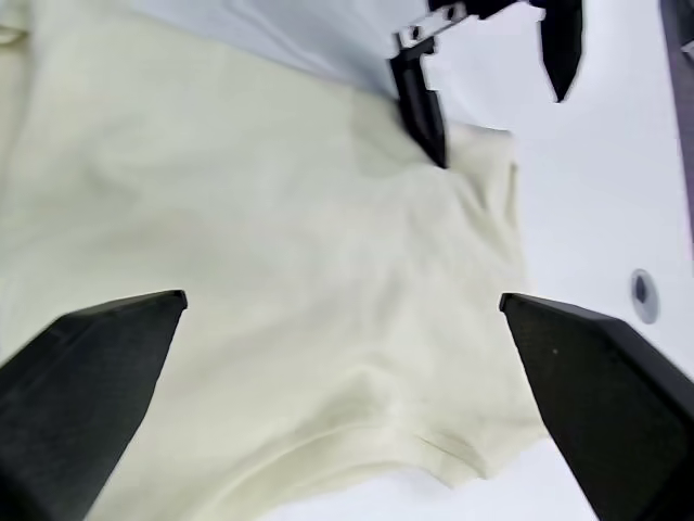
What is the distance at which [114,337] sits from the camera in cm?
7.0

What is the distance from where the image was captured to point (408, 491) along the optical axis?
183mm

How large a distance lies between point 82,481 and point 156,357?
1.22 inches

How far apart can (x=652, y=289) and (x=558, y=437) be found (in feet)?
1.359

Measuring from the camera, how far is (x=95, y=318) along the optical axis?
0.215ft

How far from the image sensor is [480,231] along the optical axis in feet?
0.833

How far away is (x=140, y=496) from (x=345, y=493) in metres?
0.093

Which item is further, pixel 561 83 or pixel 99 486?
pixel 561 83

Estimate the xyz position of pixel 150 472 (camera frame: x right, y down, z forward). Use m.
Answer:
(-0.082, 0.081, 0.137)

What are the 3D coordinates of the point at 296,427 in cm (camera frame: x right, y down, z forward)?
(-2.5, 7.6, 16.9)

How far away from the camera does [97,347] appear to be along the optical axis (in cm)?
6.5

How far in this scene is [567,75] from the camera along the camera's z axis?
0.761 feet

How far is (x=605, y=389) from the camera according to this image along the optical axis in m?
0.060

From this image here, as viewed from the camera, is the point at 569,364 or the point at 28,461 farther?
the point at 569,364

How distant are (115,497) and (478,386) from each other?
206 millimetres

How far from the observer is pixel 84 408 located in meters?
0.062

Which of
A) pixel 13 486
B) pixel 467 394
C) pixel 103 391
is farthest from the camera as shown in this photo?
pixel 467 394

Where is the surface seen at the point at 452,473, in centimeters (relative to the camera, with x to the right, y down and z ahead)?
(6.5, 11.9, 20.1)

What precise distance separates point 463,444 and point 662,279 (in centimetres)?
35.2

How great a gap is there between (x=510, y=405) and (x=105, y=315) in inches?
9.79

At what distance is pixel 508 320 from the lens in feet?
0.322

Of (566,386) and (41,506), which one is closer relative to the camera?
(41,506)

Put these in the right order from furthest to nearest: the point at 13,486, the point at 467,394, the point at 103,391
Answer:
1. the point at 467,394
2. the point at 103,391
3. the point at 13,486
